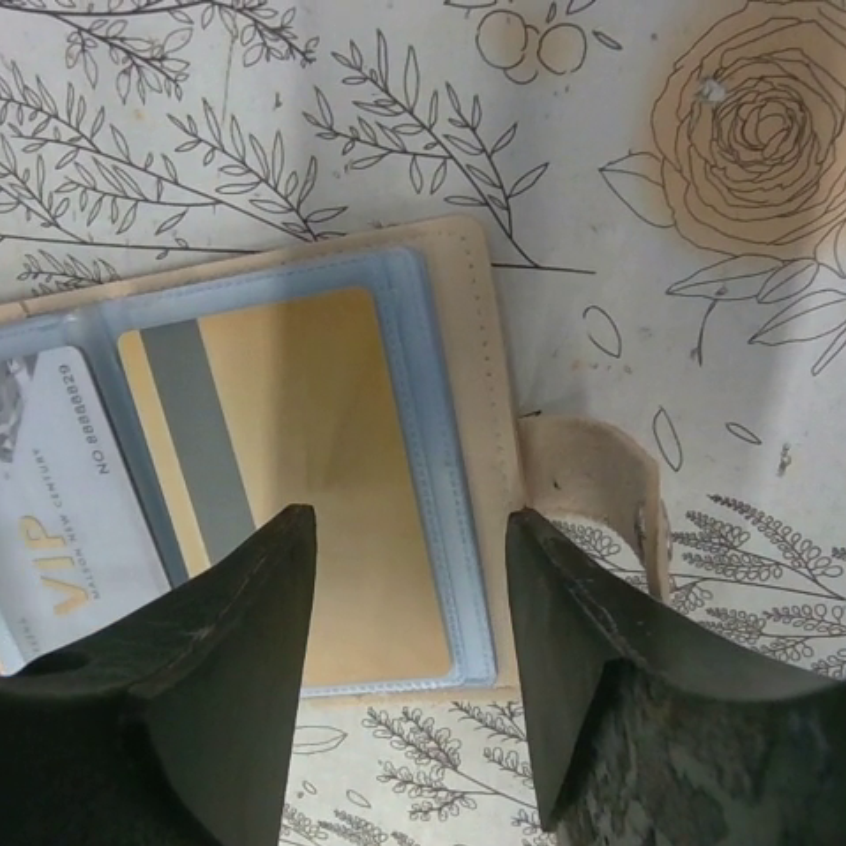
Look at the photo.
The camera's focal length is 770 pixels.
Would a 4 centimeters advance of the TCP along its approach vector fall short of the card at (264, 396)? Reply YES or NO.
NO.

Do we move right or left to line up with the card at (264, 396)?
Left.

